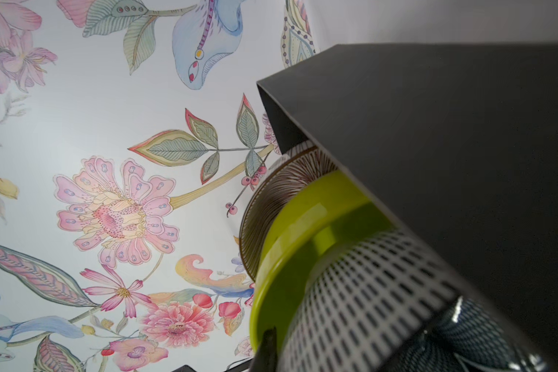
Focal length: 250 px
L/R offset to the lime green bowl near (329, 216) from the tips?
0.015 m right to line up with the lime green bowl near (329, 216).
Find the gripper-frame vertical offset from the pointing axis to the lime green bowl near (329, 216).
The gripper's vertical error to the lime green bowl near (329, 216), expressed in its own frame, is 0.048 m up.
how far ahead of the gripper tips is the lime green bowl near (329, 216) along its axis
The lime green bowl near (329, 216): 0.008 m.
